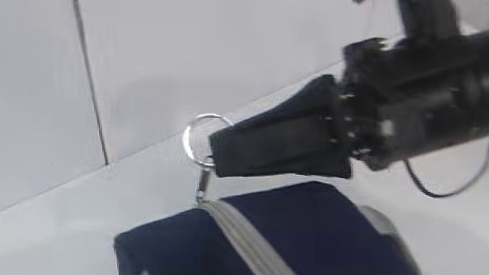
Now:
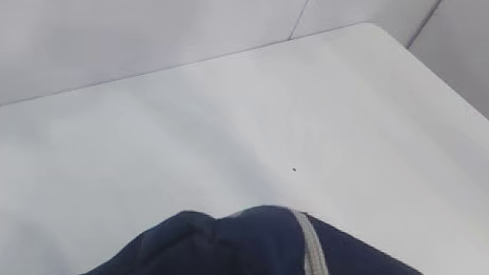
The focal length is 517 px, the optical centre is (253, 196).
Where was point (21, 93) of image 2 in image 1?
[138, 143]
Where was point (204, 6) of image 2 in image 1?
[273, 41]
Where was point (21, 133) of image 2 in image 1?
[142, 174]
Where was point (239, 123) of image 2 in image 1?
hidden
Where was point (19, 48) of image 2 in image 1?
[131, 109]
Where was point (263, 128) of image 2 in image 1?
hidden
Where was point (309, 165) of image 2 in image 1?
hidden
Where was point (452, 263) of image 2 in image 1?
out of view
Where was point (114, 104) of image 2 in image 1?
hidden
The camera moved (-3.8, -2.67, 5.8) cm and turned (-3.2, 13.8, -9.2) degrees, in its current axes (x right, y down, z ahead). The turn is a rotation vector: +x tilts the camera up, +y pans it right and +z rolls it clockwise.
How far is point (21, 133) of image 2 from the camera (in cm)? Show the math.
Match in image 1: (142, 174)
Lens distortion: small
Without the rotation = (142, 174) rotated by (3.2, -13.8, 9.2) degrees = (9, 112)
Parallax in y = 112 - 133 = -21 px
Pixels from centre = 112 - 196 = -84 px
Depth = (focal length * move down - pixels from centre * move ahead) / parallax = (517 * (-2.67) - (-84) * 5.8) / (-21) = (-1380.39 - (-487.2)) / (-21) = -893.19 / (-21) = 42.5 cm
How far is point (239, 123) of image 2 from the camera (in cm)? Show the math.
Match in image 1: hidden, so can't triangulate
Depth ≈ 52.7 cm
